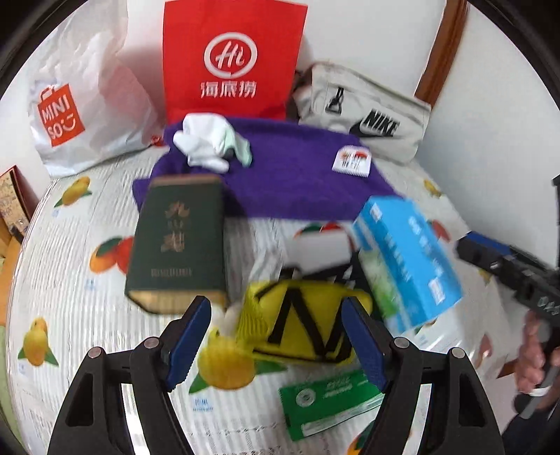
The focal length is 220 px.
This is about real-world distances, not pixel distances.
The estimated distance from pixel (447, 152) to pixel (338, 306) is 0.675 meters.
In the comparison between pixel (135, 150) and pixel (447, 152), the closer to the camera is pixel (135, 150).
From the viewpoint of this photo, pixel (338, 306) is 0.155 meters away.
The distance between the lens and pixel (273, 93) is 0.313 meters.
The camera depth at pixel (310, 145) is 0.374 meters.
In this photo, of pixel (192, 350) and pixel (381, 414), the one closer to the camera is pixel (381, 414).
From pixel (192, 350) to pixel (273, 93) it is 0.390 meters.
